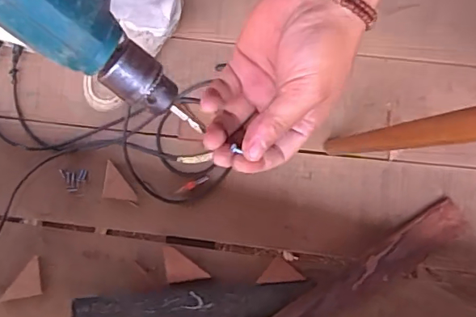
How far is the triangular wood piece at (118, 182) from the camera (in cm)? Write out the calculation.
Endpoints: (110, 160), (110, 199)
Physical size ≈ 7.2 cm
Size in the image = 199 - 160 = 39 px
Focal length ≈ 490 px
Depth = focal length · physical size / size in the image = 490 · 7.2 / 39 = 90.5 cm
